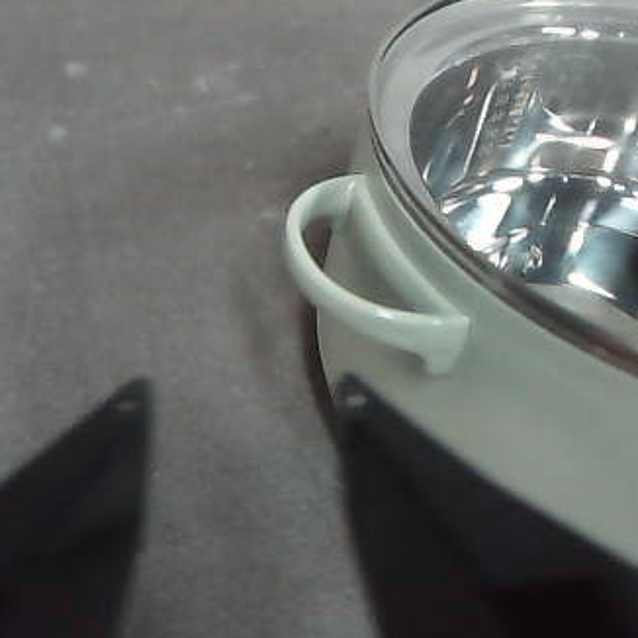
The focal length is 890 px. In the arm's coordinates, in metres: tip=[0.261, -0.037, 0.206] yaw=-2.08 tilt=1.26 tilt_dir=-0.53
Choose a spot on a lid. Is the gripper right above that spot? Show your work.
Lid: pixel (627, 151)
Going straight down, the gripper lands: below the image
Gap right in the image ≈ 0.184 m
Gap up in the image ≈ 0.253 m
Image right, in the arm's axes = (cos(yaw), sin(yaw)) = (cos(-2.08), sin(-2.08)) = (-0.487, -0.873)
Image up, in the arm's axes = (-sin(yaw), cos(yaw)) = (0.873, -0.487)
Move = gap right · image right + gap up · image up = 0.184 · (-0.487, -0.873) + 0.253 · (0.873, -0.487) = (0.131, -0.284) m
Goal = tip + move = (0.261, -0.037) + (0.131, -0.284) = (0.392, -0.321) m
Distance to move = √(0.131² + (-0.284)²) = 0.313 m
Lined up (within 0.02 m)? 0.313 ≥ 0.02, so no
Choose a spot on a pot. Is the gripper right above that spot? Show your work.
Pot: pixel (588, 269)
Going straight down, the gripper lands: below the image
Gap right in the image ≈ 0.179 m
Gap up in the image ≈ 0.236 m
Image right, in the arm's axes = (cos(yaw), sin(yaw)) = (cos(-2.08), sin(-2.08)) = (-0.487, -0.873)
Image up, in the arm's axes = (-sin(yaw), cos(yaw)) = (0.873, -0.487)
Move = gap right · image right + gap up · image up = 0.179 · (-0.487, -0.873) + 0.236 · (0.873, -0.487) = (0.119, -0.271) m
Goal = tip + move = (0.261, -0.037) + (0.119, -0.271) = (0.380, -0.308) m
Distance to move = √(0.119² + (-0.271)²) = 0.296 m
Lined up (within 0.02 m)? 0.296 ≥ 0.02, so no
